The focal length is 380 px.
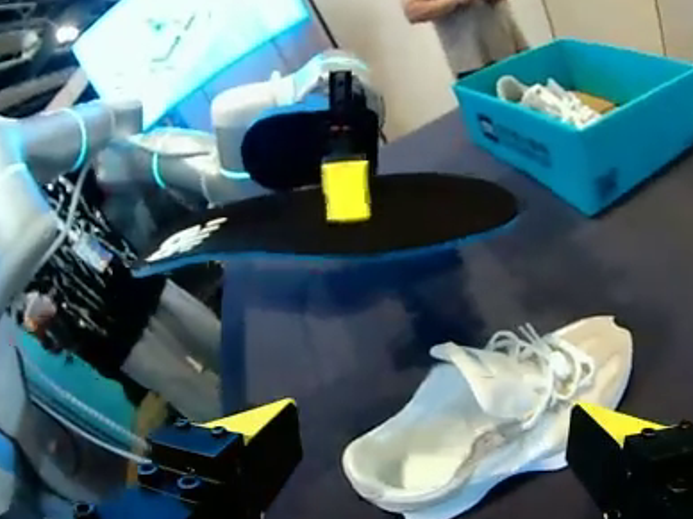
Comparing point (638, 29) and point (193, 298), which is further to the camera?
point (638, 29)

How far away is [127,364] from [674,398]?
1.302 metres

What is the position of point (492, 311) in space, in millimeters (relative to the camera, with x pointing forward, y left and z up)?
(433, -177, -64)

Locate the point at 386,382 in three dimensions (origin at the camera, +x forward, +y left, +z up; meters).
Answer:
(0.445, -0.046, -0.152)

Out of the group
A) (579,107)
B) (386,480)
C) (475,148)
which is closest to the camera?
(386,480)

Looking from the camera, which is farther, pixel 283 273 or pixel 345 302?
pixel 283 273

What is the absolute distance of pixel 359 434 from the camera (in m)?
0.413

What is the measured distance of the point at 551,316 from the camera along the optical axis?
381 mm

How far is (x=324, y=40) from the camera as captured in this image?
5.409 ft

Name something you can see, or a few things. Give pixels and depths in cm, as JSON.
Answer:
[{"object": "insole", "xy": [436, 207], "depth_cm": 21.6}, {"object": "shoe", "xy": [499, 403], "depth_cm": 21.3}]

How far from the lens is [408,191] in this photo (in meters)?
0.236

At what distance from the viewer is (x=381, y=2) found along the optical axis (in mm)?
1661

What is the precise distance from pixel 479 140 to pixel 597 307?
448mm

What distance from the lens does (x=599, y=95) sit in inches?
24.12

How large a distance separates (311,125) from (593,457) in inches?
10.98

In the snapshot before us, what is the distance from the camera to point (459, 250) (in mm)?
536

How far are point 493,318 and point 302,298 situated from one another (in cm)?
34.8

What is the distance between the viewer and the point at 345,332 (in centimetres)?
54.6
